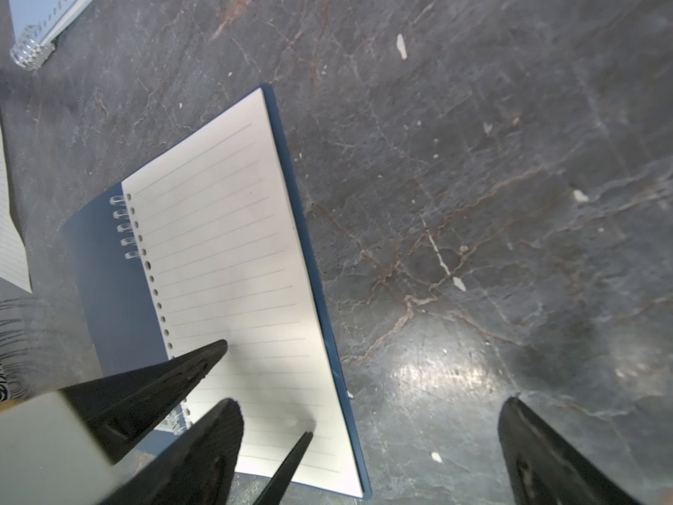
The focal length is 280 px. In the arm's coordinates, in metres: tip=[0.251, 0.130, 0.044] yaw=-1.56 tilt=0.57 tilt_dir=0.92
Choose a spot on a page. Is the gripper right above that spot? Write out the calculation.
Page: pixel (207, 197)
Where the gripper would land: (409, 361)
Gap right in the image ≈ -0.131 m
Gap up in the image ≈ 0.070 m
Image right, in the arm's axes = (cos(yaw), sin(yaw)) = (cos(-1.56), sin(-1.56)) = (0.011, -1.000)
Image up, in the arm's axes = (-sin(yaw), cos(yaw)) = (1.000, 0.011)
Move = gap right × image right + gap up × image up = -0.131 × (0.011, -1.000) + 0.070 × (1.000, 0.011) = (0.069, 0.132) m
Goal = tip + move = (0.251, 0.130) + (0.069, 0.132) = (0.320, 0.262) m
Length of the move = √(0.069² + 0.132²) = 0.149 m
Lined up (within 0.02 m)? 0.149 ≥ 0.02, so no
